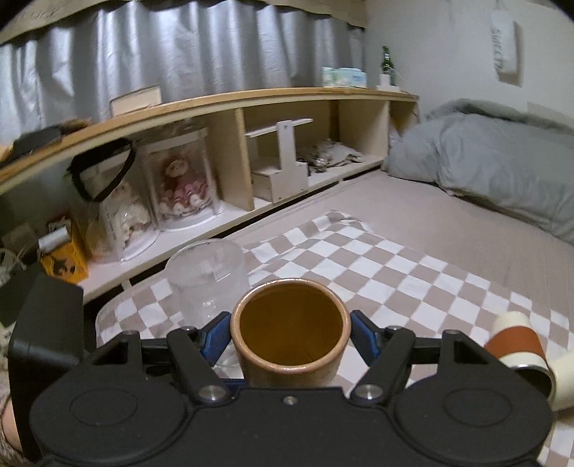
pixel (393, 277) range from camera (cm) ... 37
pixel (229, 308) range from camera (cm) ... 22
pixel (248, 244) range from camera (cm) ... 53
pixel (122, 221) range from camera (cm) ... 49
